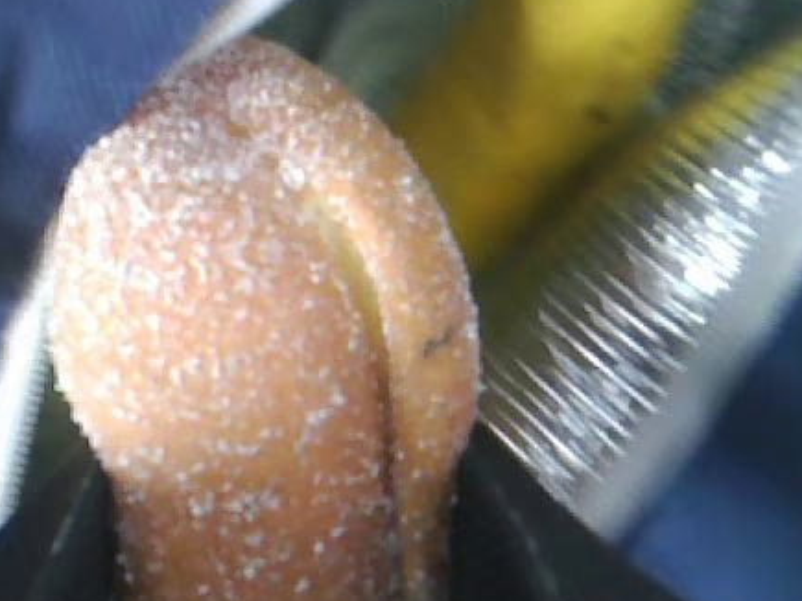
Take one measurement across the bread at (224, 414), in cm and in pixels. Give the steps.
Real size: about 4.7 cm
Edges: (79, 428), (476, 392)
Apparent size = sqrt((476 - 79)^2 + (428 - 392)^2) = 399 px
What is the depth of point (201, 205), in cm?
10.0
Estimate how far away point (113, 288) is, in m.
0.098
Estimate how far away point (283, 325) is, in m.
0.096
